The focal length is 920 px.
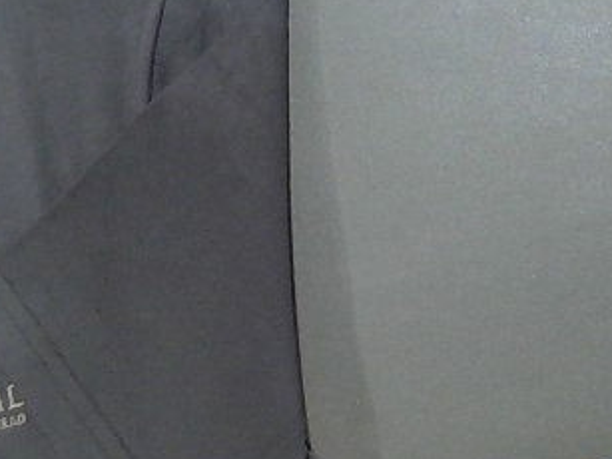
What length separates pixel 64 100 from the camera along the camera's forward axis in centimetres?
36.6

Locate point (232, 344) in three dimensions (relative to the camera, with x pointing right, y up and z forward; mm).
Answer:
(-26, -41, 324)

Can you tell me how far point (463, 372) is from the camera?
0.301 meters

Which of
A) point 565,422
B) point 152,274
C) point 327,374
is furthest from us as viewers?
point 152,274

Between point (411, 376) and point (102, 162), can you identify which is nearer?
point (411, 376)

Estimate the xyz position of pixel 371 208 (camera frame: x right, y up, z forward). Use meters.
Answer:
(0.023, 0.007, 0.322)

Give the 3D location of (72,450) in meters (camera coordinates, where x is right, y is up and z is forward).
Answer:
(-0.086, -0.081, 0.333)

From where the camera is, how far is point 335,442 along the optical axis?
30.9 centimetres

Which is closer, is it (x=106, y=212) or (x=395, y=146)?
(x=395, y=146)

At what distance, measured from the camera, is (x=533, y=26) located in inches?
12.61

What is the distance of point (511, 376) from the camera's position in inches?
11.67

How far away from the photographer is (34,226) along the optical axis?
0.357 metres

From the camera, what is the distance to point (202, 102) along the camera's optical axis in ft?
1.134

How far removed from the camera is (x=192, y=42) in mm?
353

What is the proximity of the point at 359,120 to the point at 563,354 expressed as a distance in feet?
0.352

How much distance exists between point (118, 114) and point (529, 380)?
182mm

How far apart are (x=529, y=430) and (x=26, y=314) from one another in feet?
0.624

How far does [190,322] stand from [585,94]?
0.156 meters

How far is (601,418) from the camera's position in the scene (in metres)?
0.286

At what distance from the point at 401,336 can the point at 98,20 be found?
0.174m

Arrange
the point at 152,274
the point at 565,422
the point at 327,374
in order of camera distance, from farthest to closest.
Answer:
the point at 152,274 > the point at 327,374 > the point at 565,422

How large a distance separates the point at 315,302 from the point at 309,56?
9.0 centimetres

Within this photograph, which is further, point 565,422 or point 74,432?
point 74,432
